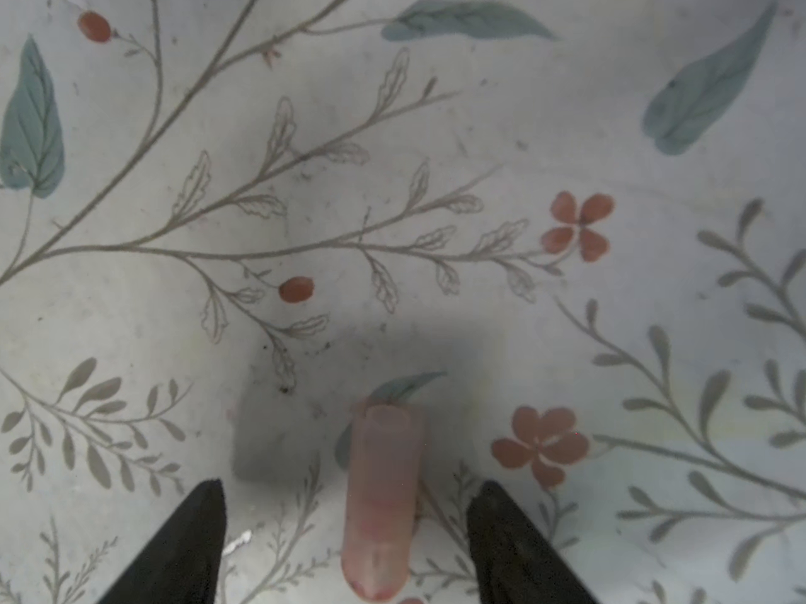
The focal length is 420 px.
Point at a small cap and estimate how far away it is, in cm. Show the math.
Position in the image: (382, 504)
Edge pixels: (373, 602), (391, 404)
Size in pixels = √((391 - 373)² + (602 - 404)²) = 199 px
Actual size ≈ 4.7 cm
Depth = focal length × actual size / size in pixels = 420 × 4.7 / 199 = 9.9 cm
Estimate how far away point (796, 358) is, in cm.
8.8
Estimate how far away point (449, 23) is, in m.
0.088
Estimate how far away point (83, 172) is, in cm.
9.9
